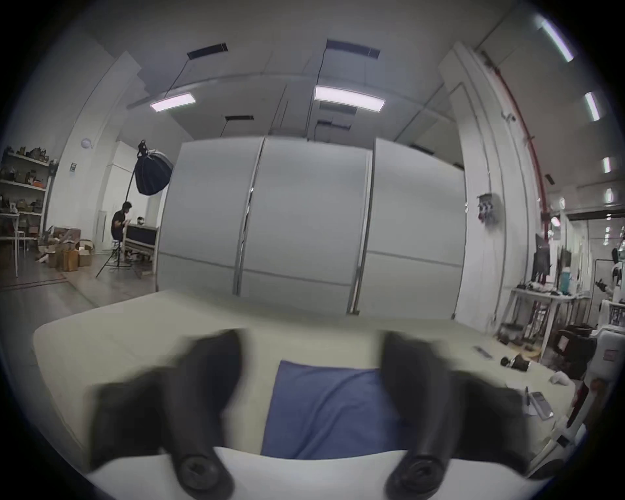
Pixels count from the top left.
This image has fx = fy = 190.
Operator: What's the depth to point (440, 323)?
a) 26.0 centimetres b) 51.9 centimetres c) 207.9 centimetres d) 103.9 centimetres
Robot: d
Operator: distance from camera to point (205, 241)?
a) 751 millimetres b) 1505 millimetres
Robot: b
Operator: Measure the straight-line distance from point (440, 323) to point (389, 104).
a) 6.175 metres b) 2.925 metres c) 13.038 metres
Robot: a
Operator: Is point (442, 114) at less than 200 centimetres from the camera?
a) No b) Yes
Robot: a
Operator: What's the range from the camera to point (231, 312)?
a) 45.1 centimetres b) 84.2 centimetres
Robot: b
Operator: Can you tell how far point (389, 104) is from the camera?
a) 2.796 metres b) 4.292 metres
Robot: b
